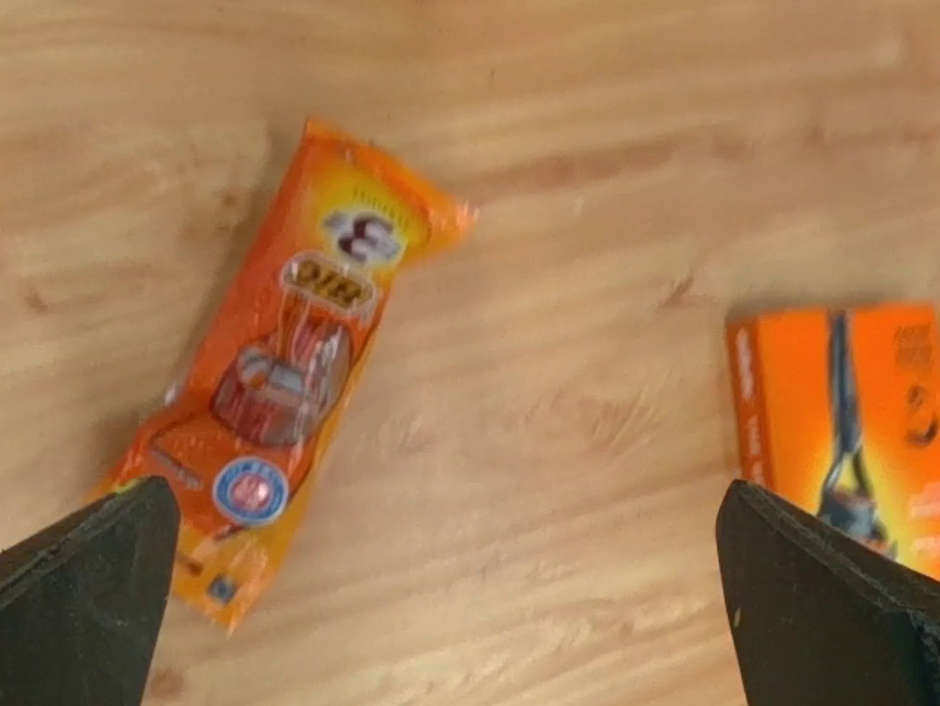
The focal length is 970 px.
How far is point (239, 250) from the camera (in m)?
0.366
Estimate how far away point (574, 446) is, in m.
0.404
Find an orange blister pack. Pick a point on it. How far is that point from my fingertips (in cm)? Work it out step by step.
Where the fingertips would meet: pixel (446, 504), depth ≈ 14.9 cm
Orange blister pack: pixel (235, 443), depth ≈ 33.3 cm
Forward = object depth - fingertip depth = 33.3 - 14.9 = 18.4 cm
Right of the fingertips ≈ -7.3 cm
Down from the fingertips ≈ 0.3 cm
Straight-line distance = √(forward² + right² + down²) = √(18.4² + (-7.3)² + 0.3²) = 19.8 cm
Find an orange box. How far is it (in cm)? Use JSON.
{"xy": [846, 447], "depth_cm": 42.1}
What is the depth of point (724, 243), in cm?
43.6
